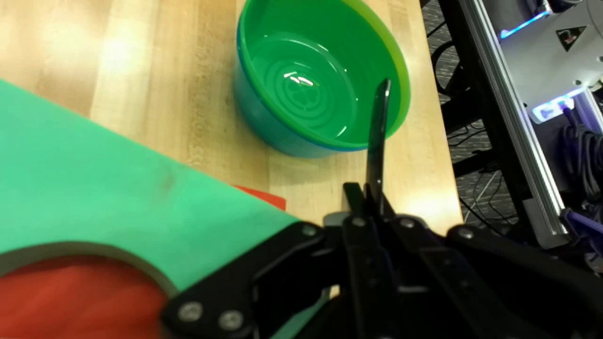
sensor-to-green bowl at 302,89 distance: 0.256m
depth order the surface at 141,102 vs the surface at 480,190 - farther: the surface at 480,190
dist the green bowl at 302,89 to the surface at 480,190: 1.886m
farther object (the surface at 75,109 | the surface at 479,30): the surface at 479,30
camera range to the surface at 333,35: 0.258m
point-to-point distance the surface at 479,30–the surface at 141,102: 0.602m
